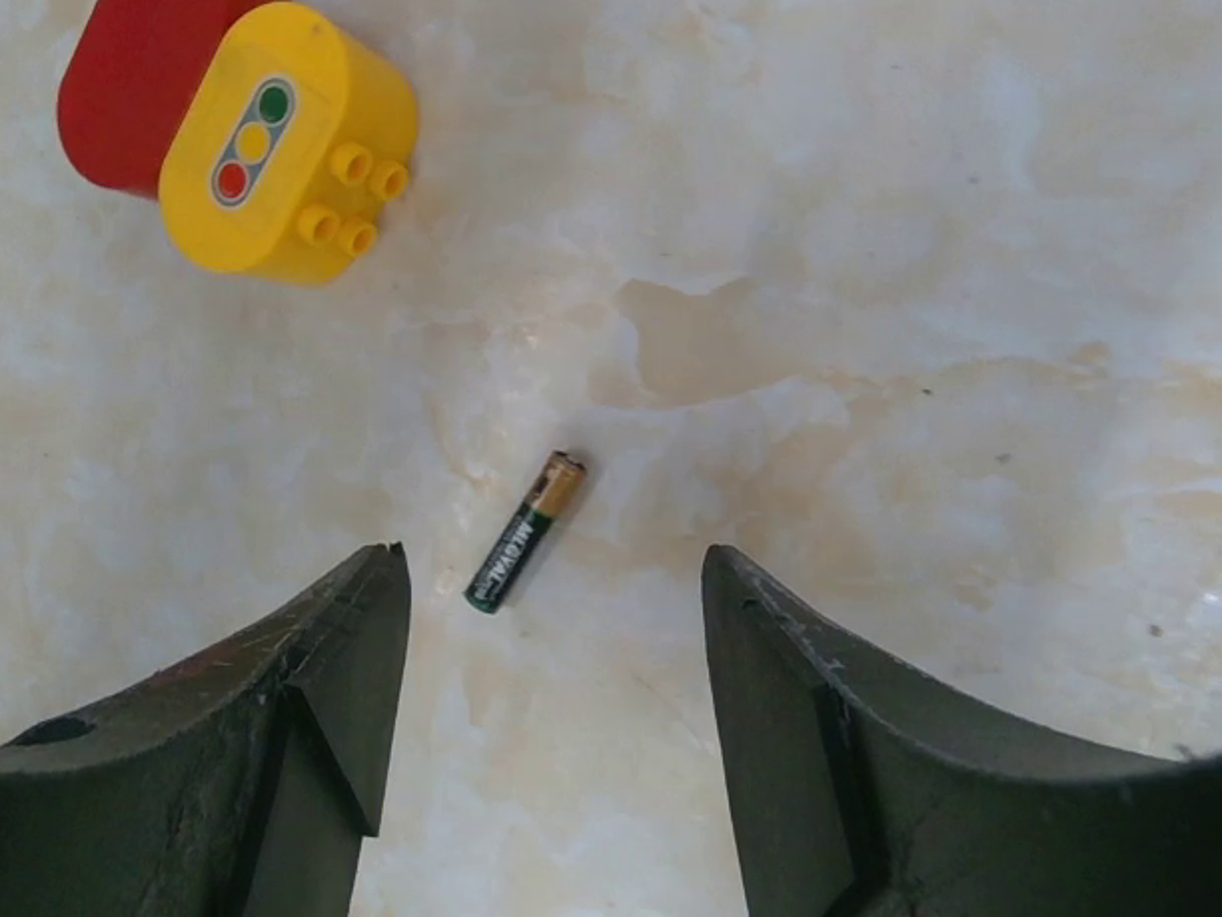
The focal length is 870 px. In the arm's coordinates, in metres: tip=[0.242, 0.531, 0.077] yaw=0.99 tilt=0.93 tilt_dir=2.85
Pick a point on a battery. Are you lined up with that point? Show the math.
Battery: pixel (550, 496)
Spot straight below the gripper: (637, 532)
Error right in the picture ≈ -0.018 m
Error up in the picture ≈ 0.009 m
Picture right, in the arm's axes = (cos(yaw), sin(yaw)) = (cos(0.99), sin(0.99)) = (0.549, 0.836)
Picture up, in the arm's axes = (-sin(yaw), cos(yaw)) = (-0.836, 0.549)
Move = error right × picture right + error up × picture up = -0.018 × (0.549, 0.836) + 0.009 × (-0.836, 0.549) = (-0.017, -0.010) m
Goal = tip + move = (0.242, 0.531) + (-0.017, -0.010) = (0.225, 0.521) m
Distance to move = √((-0.017)² + (-0.010)²) = 0.01972 m
Lined up (within 0.02 m)? 0.01972 < 0.02, so yes
